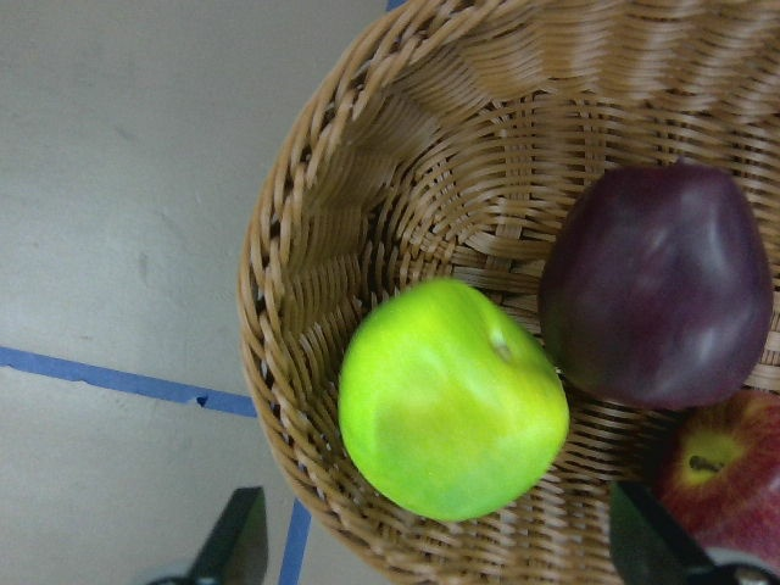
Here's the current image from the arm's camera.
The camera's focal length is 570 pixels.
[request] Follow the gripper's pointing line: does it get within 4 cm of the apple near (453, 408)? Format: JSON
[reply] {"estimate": true}
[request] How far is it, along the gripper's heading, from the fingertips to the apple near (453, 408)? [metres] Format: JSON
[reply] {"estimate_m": 0.030}
